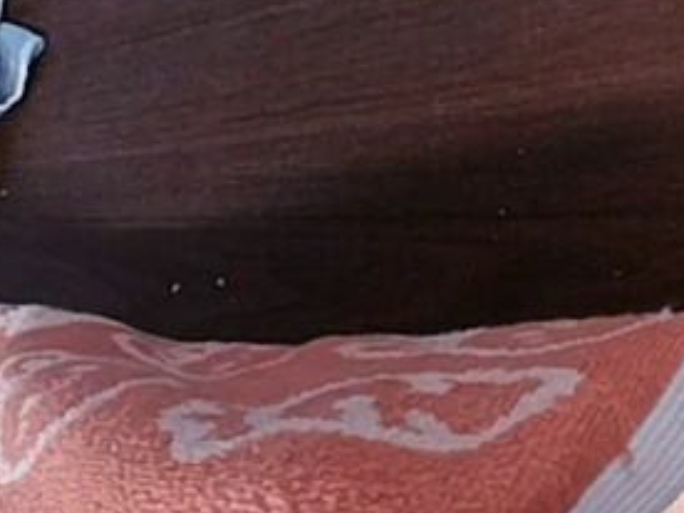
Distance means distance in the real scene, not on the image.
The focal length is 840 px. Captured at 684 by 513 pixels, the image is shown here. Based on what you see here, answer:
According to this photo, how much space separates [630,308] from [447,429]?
0.10 metres

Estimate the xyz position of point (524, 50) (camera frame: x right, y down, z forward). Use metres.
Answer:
(0.049, -0.056, 0.220)

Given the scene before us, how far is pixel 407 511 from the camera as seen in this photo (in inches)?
3.91

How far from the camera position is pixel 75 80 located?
34.4cm

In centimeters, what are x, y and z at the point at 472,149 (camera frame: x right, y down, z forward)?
(3.5, -2.9, 22.6)

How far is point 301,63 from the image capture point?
0.27 meters

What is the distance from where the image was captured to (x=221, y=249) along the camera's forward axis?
10.89 inches

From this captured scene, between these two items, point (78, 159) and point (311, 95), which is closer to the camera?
point (311, 95)

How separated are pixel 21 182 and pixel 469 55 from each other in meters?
0.22

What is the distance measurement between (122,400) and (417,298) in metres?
0.10

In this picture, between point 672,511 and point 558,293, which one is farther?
point 558,293

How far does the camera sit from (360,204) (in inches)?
9.69

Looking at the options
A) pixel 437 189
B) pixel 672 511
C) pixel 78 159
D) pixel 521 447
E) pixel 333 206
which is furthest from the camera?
pixel 78 159

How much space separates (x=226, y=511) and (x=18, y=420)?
0.07 metres

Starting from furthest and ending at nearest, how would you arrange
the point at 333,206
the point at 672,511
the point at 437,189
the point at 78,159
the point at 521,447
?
the point at 78,159, the point at 333,206, the point at 437,189, the point at 672,511, the point at 521,447

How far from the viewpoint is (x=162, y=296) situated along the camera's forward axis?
0.29 meters

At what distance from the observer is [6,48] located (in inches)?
14.72

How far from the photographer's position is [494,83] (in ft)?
0.74

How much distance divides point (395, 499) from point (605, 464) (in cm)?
3.2

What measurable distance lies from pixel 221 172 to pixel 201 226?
0.02 m

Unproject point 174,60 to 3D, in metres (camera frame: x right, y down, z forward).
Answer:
(-0.064, -0.072, 0.306)

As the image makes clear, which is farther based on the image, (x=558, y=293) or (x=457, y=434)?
(x=558, y=293)

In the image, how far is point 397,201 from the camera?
0.783 ft
